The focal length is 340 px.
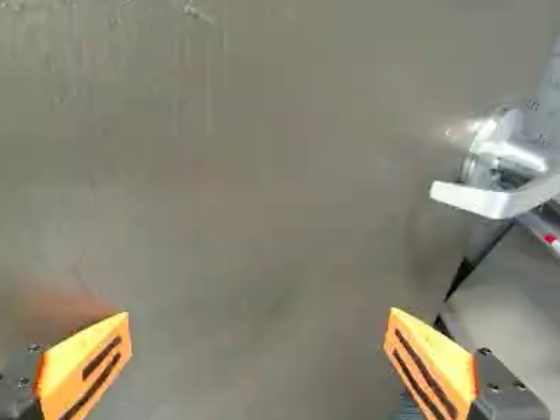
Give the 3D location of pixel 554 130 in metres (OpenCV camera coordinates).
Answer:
(0.710, -0.202, 0.975)

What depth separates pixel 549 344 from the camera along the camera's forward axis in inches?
42.31

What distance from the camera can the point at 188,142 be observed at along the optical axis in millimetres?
158

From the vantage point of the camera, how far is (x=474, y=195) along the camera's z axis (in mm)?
296

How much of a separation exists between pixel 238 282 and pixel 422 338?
113 mm

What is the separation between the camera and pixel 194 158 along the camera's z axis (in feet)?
0.537

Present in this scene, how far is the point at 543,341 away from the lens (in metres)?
1.095

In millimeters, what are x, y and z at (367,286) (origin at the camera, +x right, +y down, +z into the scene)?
(86, 77, 348)

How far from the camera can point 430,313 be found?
1.724 feet

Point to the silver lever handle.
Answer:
(505,179)

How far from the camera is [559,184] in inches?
12.86

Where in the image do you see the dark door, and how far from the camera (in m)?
(197, 140), 0.161 m

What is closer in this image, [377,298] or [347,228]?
[347,228]

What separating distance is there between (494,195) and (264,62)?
22.2 centimetres

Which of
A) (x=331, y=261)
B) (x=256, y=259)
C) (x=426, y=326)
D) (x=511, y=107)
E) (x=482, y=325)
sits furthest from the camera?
(x=482, y=325)

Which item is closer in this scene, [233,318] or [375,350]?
[233,318]

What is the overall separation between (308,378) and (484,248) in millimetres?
1508

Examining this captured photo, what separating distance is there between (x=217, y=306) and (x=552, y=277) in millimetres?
1256

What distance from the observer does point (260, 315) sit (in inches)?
9.95
